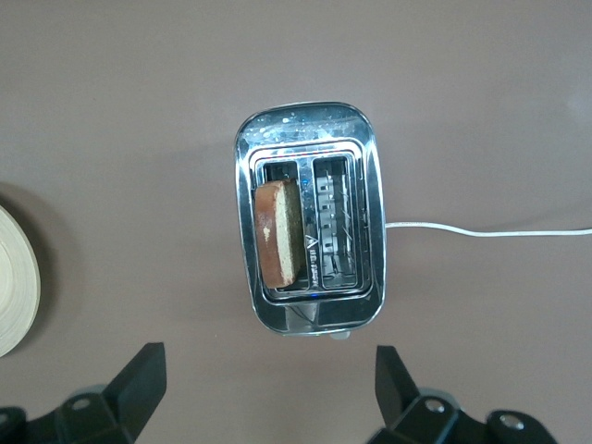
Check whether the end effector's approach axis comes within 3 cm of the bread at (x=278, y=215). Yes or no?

no

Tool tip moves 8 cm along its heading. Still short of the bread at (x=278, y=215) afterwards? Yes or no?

yes

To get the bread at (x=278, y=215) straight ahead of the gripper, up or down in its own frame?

up

